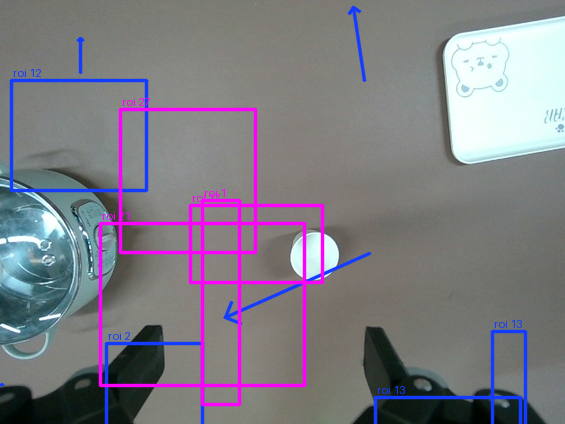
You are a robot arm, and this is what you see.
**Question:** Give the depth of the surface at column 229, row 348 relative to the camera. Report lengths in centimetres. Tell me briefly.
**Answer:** 64.4 centimetres from the camera.

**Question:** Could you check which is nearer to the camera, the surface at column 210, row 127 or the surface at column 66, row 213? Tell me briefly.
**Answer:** The surface at column 66, row 213.

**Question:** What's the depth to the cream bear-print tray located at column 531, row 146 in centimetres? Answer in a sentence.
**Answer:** That's 61.6 centimetres.

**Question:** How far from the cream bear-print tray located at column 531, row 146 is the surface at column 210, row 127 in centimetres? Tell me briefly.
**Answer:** Close to 57.5 centimetres.

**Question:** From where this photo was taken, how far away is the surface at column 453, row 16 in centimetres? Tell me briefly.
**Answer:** Roughly 57.9 centimetres from the viewpoint.

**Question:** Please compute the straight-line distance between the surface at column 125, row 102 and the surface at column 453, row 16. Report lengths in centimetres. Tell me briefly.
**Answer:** 57.5 centimetres

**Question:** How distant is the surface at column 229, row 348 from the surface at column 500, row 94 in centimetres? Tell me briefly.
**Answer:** About 67.5 centimetres apart.

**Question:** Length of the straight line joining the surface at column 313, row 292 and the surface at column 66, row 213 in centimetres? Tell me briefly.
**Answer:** 42.0 centimetres

